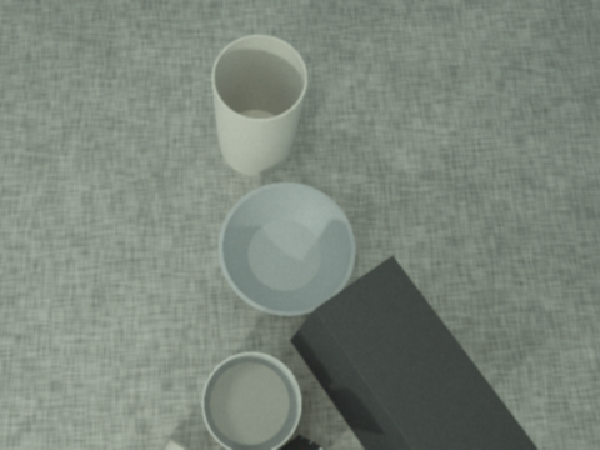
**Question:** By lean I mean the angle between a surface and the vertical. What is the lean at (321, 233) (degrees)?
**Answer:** 43°

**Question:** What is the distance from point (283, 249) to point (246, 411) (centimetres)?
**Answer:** 17.0 centimetres

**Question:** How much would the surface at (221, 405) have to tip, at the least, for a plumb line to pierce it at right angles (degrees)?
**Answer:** 0°

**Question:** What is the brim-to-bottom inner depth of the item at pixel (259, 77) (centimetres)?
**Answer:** 14.8 centimetres

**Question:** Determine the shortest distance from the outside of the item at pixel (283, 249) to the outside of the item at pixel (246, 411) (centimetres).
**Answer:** 4.5 centimetres

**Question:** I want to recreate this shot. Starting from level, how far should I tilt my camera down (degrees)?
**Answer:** 74°

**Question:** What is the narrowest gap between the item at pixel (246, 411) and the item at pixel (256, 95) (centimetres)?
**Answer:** 19.8 centimetres

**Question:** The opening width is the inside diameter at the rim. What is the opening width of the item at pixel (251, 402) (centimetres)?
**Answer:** 8.1 centimetres

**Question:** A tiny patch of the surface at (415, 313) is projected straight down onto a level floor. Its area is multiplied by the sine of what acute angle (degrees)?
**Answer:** 90°

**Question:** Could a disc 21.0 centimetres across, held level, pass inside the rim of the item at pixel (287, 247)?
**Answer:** no

